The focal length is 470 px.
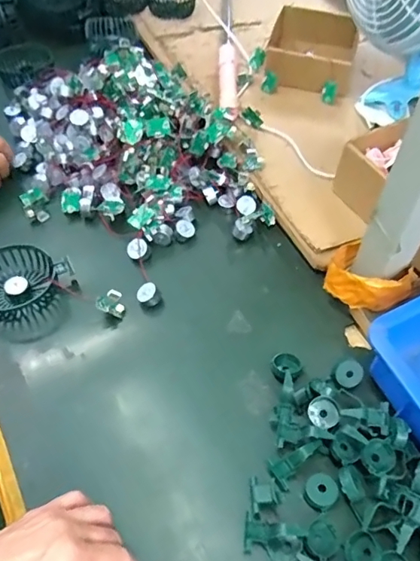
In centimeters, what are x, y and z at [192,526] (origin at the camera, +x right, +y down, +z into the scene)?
(-1.5, 20.6, 38.2)

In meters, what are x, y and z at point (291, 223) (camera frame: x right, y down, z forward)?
(0.099, -0.068, 0.569)

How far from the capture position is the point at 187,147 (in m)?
0.613

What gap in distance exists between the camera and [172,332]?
1.660 ft

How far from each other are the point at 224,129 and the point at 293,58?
0.190 metres

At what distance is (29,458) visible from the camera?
0.424 metres

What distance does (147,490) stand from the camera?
40.7 cm

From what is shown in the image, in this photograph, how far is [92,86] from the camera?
2.148 feet

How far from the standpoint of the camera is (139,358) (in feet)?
1.605

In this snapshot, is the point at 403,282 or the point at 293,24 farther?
the point at 293,24

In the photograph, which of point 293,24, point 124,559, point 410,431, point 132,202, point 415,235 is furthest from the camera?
point 293,24

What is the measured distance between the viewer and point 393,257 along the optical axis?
45.4 centimetres

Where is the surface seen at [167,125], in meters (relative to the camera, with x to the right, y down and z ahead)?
(-0.052, -0.194, 0.612)

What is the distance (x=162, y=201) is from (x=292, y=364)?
255mm

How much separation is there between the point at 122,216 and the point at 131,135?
10.3cm

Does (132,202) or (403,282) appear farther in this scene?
(132,202)

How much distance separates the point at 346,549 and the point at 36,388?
32.1 centimetres

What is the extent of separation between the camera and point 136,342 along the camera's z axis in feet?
1.644

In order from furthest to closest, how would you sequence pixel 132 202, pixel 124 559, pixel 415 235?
pixel 132 202, pixel 415 235, pixel 124 559

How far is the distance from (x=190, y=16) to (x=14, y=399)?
73.1 centimetres

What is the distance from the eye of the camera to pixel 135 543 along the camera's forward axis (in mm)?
377

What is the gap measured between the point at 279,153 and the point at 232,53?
22.0 cm

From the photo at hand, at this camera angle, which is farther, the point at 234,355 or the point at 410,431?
the point at 234,355
